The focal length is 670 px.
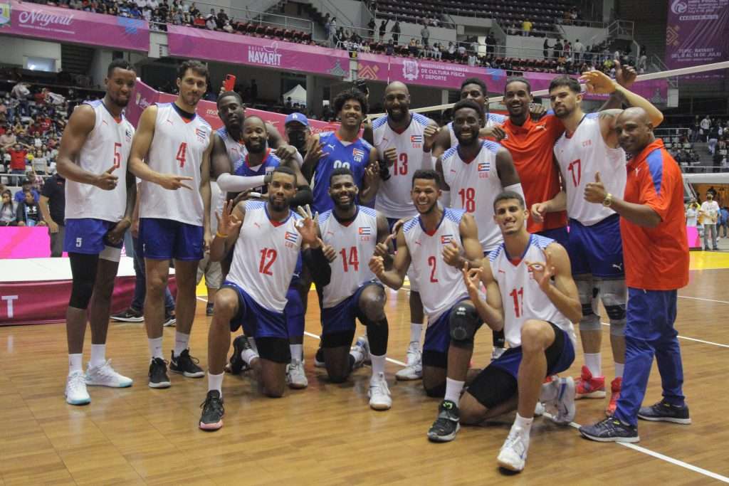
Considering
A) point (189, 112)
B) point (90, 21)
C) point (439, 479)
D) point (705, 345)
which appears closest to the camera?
point (439, 479)

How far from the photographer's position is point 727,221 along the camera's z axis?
25.1 m

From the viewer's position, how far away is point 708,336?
706cm

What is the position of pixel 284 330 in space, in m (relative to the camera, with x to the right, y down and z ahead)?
(-0.56, 0.61, 4.66)

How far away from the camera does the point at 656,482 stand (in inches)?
129

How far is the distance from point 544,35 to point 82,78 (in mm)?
21815

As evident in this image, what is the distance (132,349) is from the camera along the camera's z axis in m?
6.05

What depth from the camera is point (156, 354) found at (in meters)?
4.91

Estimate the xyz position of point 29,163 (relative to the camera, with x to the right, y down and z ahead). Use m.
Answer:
(-8.33, -1.98, 16.61)

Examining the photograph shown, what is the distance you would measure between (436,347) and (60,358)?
10.7 ft

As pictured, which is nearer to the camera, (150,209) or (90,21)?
(150,209)

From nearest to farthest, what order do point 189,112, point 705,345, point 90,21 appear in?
1. point 189,112
2. point 705,345
3. point 90,21

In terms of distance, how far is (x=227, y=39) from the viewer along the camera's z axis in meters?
23.5

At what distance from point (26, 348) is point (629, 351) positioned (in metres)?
5.09

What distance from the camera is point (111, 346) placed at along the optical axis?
6156 mm

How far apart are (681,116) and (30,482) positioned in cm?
3328

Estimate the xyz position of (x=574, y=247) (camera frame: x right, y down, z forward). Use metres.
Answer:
(1.48, 0.04, 4.71)

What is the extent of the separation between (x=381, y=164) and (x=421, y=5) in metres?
29.5

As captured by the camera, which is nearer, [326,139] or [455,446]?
[455,446]

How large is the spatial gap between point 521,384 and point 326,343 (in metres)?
1.83

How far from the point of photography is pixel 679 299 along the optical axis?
9.84m

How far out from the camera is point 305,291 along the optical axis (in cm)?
541

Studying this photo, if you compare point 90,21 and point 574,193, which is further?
point 90,21
